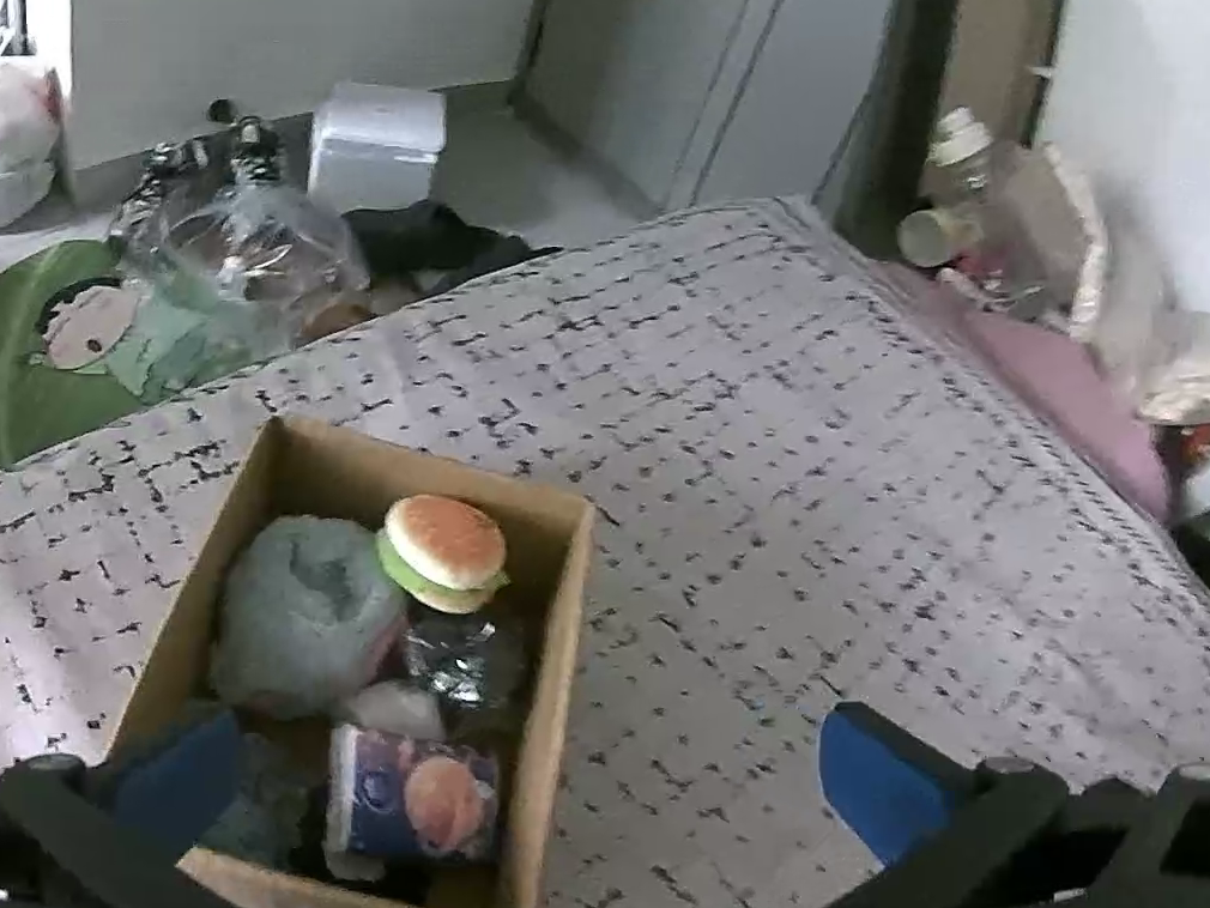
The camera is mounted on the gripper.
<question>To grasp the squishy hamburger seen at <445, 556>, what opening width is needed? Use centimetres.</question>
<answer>About 6 centimetres, judging by the image.</answer>
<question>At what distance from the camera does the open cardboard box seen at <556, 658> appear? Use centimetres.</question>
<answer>Close to 35 centimetres.</answer>
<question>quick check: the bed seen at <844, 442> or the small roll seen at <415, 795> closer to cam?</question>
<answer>I'd say the small roll.</answer>
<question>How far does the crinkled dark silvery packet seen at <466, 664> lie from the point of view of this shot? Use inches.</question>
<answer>It's roughly 14 inches from the lens.</answer>
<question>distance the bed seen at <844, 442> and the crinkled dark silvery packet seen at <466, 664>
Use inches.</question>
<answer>I'd say 13 inches.</answer>
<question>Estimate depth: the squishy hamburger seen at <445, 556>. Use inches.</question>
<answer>It's 14 inches away.</answer>
